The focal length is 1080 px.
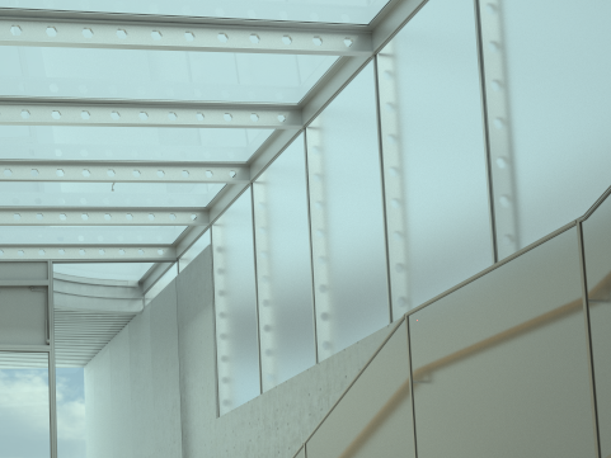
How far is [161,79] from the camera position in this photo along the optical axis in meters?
10.9

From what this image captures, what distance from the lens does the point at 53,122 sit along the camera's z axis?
1094 centimetres

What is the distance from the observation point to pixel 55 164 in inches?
498

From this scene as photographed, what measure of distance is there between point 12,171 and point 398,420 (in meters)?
7.70

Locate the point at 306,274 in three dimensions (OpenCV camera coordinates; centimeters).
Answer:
(1, 49, 1164)

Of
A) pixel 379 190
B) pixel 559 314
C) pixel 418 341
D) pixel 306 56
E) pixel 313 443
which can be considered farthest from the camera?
pixel 306 56

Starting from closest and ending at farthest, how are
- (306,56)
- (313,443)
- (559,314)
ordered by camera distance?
(559,314)
(313,443)
(306,56)

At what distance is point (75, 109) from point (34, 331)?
17.3 ft

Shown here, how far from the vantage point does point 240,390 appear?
13392 mm

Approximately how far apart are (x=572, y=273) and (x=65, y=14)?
5.98m

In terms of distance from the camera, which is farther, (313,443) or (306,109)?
(306,109)

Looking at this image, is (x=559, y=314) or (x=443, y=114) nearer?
(x=559, y=314)

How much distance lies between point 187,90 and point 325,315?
8.63ft

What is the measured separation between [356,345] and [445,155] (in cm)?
210

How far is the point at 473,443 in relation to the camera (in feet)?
17.2

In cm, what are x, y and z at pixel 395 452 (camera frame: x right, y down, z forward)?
(51, 123, 598)

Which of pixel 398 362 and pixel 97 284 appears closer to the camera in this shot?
pixel 398 362

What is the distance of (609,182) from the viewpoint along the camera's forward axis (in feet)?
23.4

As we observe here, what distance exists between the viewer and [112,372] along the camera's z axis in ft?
51.1

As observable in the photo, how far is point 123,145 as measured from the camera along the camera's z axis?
1242 cm

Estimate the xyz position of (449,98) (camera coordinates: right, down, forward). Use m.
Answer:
(1.11, -0.98, 9.14)

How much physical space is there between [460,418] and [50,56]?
20.2ft

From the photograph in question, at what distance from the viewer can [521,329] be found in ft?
16.3
